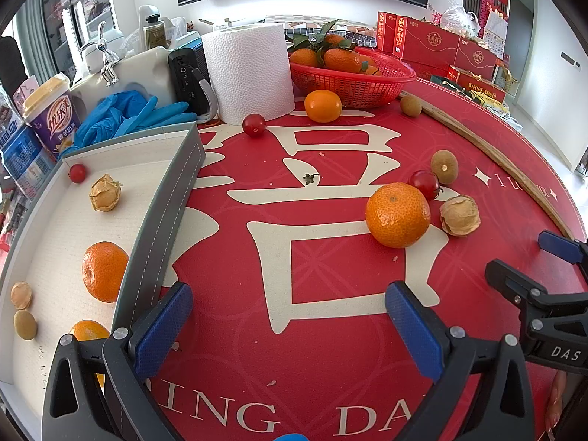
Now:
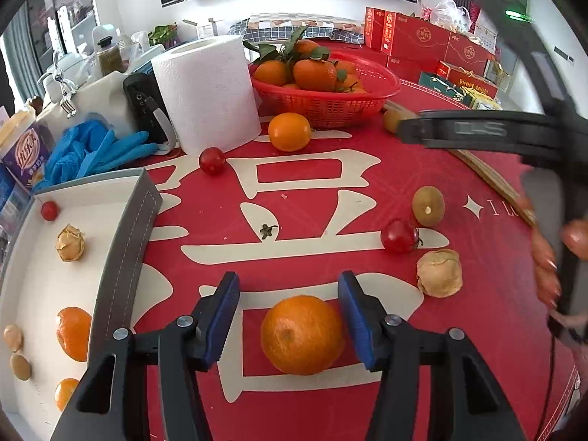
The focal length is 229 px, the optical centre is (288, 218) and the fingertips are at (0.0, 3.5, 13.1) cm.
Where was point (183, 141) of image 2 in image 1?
[224, 110]
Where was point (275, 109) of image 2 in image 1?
[307, 89]
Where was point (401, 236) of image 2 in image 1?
[425, 184]
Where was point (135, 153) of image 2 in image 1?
[175, 119]
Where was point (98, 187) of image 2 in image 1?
[139, 144]
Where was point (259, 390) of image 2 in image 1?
[308, 318]
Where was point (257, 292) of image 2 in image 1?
[304, 225]
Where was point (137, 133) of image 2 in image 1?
[177, 103]
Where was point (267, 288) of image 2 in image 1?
[313, 222]
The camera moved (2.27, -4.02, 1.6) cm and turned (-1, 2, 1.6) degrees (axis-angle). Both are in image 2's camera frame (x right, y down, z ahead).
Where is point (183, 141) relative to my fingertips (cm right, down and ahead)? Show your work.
Match in image 1: (224, 110)
Lens distortion: too large to triangulate
Estimated depth ≈ 18.7 cm
Right of the camera ≈ -9.7 cm
Down from the camera ≈ -7.1 cm
Offset = (right, down, depth) - fingertips = (-9.7, -7.1, 18.7) - (0.0, 3.5, 13.1) = (-9.7, -10.6, 5.6) cm
Would closing now pinch that exact spot? no
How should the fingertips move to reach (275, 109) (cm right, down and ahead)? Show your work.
Match in image 1: (307, 89)
Lens distortion: too large to triangulate
Estimated depth ≈ 20.9 cm
Right of the camera ≈ -1.3 cm
Down from the camera ≈ -10.9 cm
Offset = (right, down, depth) - fingertips = (-1.3, -10.9, 20.9) - (0.0, 3.5, 13.1) = (-1.3, -14.4, 7.8) cm
Would closing now pinch that exact spot? no
